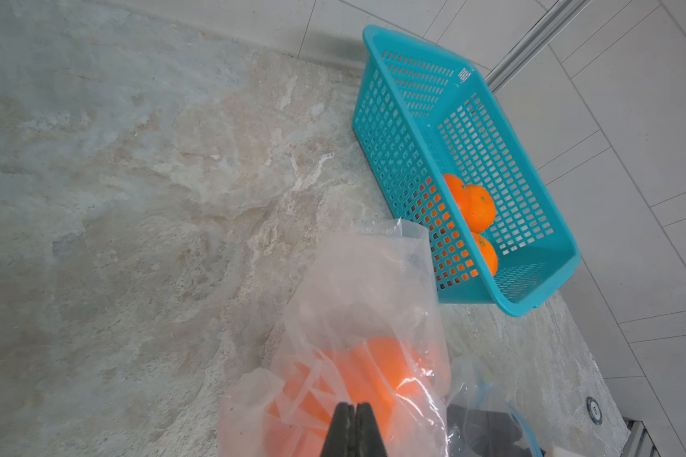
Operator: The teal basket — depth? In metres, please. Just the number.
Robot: 0.515
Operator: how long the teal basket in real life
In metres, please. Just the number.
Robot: 0.349
